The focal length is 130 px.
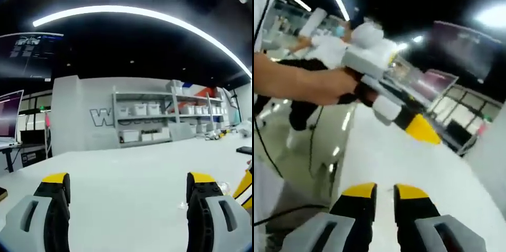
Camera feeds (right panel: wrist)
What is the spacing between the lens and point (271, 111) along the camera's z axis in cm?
113.1

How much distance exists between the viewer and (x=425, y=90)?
0.794m

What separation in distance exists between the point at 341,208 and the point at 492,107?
430.7 centimetres

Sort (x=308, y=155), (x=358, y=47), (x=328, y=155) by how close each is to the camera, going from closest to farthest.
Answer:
(x=358, y=47)
(x=308, y=155)
(x=328, y=155)

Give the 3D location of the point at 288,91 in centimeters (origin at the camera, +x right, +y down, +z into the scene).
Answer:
(-13.1, -4.8, 15.0)

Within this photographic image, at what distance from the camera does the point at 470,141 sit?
2351 mm

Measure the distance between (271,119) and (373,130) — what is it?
139.5cm

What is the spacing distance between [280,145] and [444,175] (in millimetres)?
1299

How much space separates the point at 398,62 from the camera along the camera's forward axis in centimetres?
484.0

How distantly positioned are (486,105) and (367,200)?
4405 mm

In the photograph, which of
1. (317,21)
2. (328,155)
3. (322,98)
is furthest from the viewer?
(317,21)

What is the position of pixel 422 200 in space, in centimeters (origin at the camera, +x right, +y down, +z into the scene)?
(2.8, 5.0, 7.5)

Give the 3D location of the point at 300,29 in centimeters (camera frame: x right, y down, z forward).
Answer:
(-305.3, -366.2, 324.6)

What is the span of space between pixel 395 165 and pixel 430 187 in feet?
0.330

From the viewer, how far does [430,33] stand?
0.741m

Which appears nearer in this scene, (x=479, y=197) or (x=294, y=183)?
(x=479, y=197)

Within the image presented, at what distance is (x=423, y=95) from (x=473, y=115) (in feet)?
12.015

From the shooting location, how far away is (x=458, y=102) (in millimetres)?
4038

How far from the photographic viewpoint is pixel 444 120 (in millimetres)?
4251

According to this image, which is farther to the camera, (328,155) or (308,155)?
(328,155)

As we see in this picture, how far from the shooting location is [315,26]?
348.4 cm

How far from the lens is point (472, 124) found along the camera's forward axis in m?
3.238

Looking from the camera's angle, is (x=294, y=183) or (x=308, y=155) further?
(x=308, y=155)
